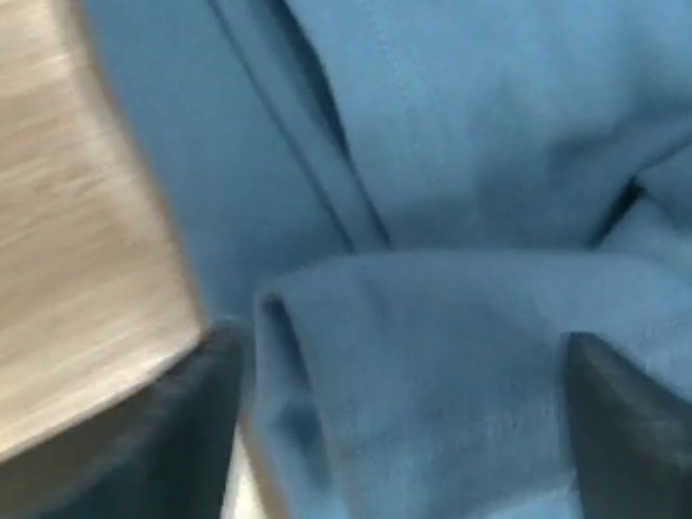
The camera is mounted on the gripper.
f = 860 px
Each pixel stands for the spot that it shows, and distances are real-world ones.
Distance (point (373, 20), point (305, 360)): 7 centimeters
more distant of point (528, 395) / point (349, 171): point (349, 171)
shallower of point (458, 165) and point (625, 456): point (625, 456)
